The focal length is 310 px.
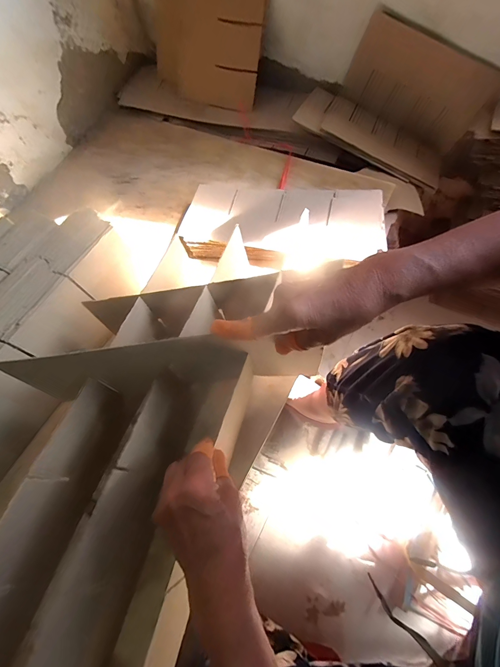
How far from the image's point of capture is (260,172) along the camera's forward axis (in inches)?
26.13

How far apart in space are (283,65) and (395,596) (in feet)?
3.831

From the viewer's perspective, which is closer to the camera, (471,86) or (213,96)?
(471,86)

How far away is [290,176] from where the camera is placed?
2.113 ft

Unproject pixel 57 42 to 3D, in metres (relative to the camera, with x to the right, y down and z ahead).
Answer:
(-0.400, -0.604, 0.645)

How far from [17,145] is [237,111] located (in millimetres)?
488

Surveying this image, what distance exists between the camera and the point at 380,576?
0.627m

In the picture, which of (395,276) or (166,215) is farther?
(166,215)

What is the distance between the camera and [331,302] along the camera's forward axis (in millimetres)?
252

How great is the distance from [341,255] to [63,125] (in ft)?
2.343

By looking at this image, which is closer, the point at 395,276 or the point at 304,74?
the point at 395,276

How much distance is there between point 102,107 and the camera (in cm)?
77.8

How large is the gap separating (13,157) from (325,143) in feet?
2.187

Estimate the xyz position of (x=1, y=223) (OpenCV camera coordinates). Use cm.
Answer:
(-39.6, -17.4, 49.5)

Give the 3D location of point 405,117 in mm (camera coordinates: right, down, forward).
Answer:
(380, -528, 758)

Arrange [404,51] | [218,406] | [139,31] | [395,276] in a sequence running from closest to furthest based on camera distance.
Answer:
[395,276], [218,406], [404,51], [139,31]

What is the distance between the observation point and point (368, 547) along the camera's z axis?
2.147 feet

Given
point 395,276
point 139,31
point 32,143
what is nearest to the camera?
point 395,276

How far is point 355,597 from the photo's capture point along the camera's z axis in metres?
0.616

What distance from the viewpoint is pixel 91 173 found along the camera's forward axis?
0.714m

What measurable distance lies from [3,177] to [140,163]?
0.283m

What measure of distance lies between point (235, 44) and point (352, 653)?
4.087 feet

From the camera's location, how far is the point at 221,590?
234mm
